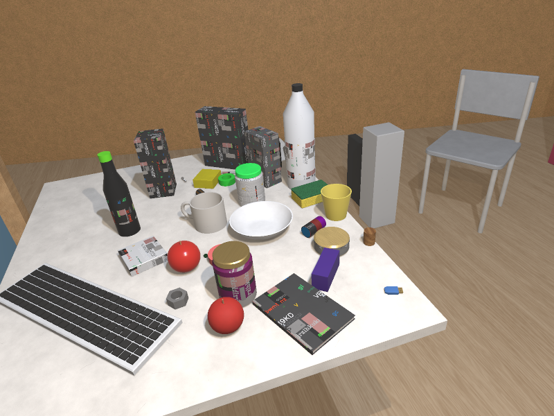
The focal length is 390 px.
What's the camera depth reading for the box at (222, 136)? A rough figure will do.
In camera coordinates, the box at (222, 136) has a depth of 129 cm.
Estimate the true distance between the box at (222, 136) and the block at (325, 269). A rough figure will do.
The distance separating the box at (222, 136) and the block at (325, 269) is roughly 67 cm.
Estimate the distance from the camera to the book at (303, 313). A rough figure will do.
Measured from the camera, the book at (303, 313) is 76 cm away.
How far is the block at (325, 269) from where the picture was taken? A rough figure will do.
Judging by eye, the block at (325, 269) is 81 cm from the camera.
